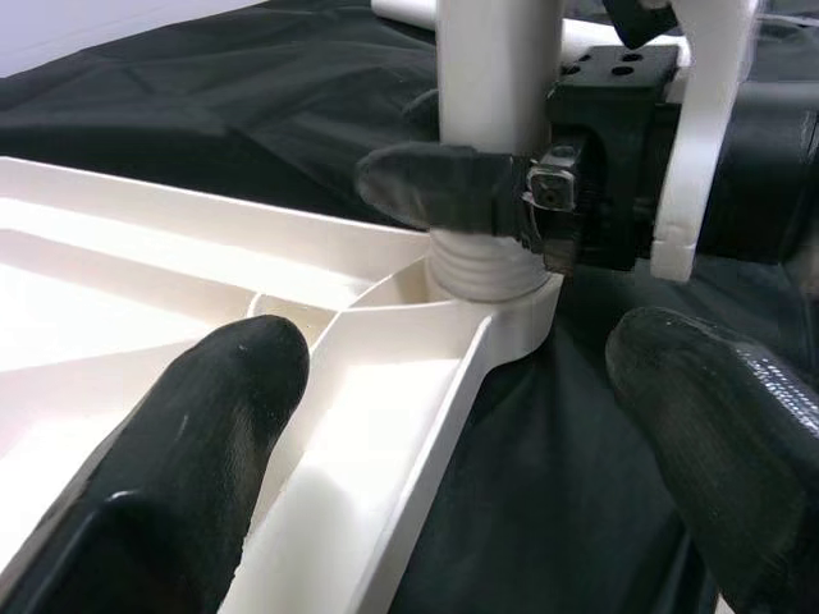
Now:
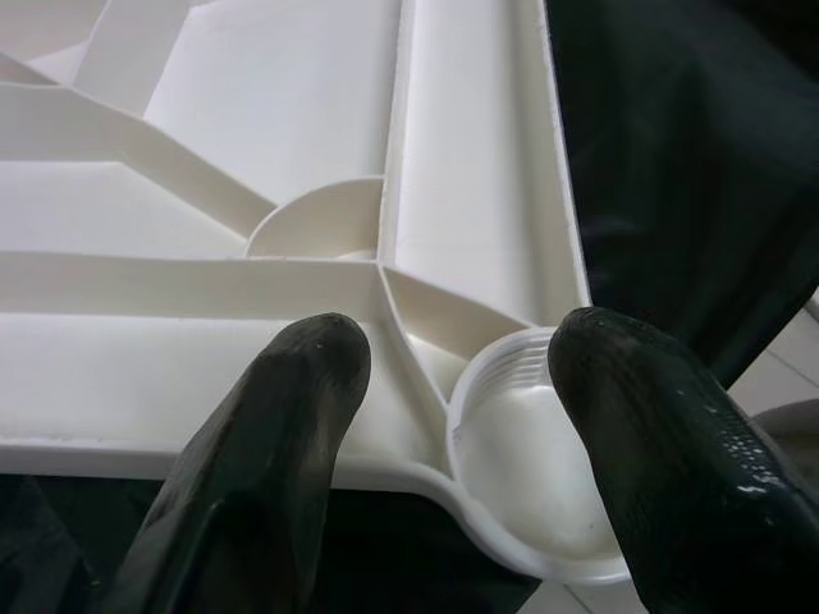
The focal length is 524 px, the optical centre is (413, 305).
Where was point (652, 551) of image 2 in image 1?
on the gripper
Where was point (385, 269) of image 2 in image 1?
moved
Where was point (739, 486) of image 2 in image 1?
on the gripper
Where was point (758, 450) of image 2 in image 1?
on the gripper
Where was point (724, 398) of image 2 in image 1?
on the gripper
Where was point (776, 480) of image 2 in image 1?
on the gripper
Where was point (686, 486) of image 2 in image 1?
on the gripper
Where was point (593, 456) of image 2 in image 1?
on the gripper
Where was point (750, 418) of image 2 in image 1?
on the gripper
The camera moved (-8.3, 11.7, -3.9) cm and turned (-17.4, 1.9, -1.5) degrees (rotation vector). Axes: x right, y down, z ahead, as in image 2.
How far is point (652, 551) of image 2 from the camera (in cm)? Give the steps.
In image 1: it moves with the camera, so can't triangulate
Estimated depth ≈ 6.5 cm
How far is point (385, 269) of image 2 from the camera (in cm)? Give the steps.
In image 1: it moved, so can't triangulate
Estimated depth ≈ 14.2 cm
